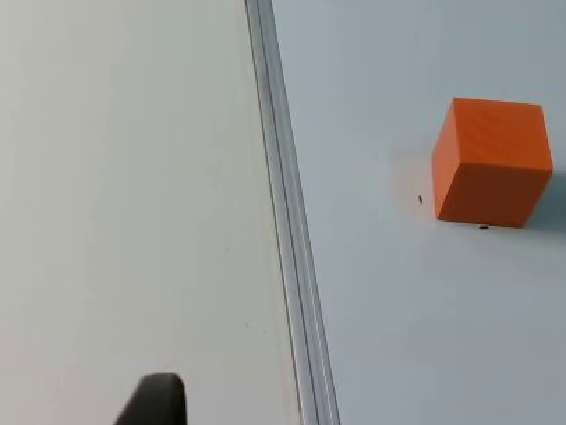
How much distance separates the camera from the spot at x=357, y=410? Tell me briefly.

The spot at x=357, y=410 has a depth from the camera of 16.2 inches.

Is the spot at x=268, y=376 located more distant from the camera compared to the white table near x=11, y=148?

No

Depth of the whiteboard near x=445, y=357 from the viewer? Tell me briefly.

The camera is separated from the whiteboard near x=445, y=357 by 17.2 inches.

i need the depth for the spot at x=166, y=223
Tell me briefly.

The spot at x=166, y=223 sits 18.5 inches from the camera.

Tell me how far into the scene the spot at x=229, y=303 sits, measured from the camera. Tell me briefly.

From the viewpoint of this photo, the spot at x=229, y=303 is 17.5 inches away.

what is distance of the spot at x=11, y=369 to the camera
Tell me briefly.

The spot at x=11, y=369 has a depth from the camera of 15.9 inches.

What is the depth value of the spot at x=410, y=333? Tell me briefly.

The spot at x=410, y=333 appears at a camera distance of 17.4 inches.

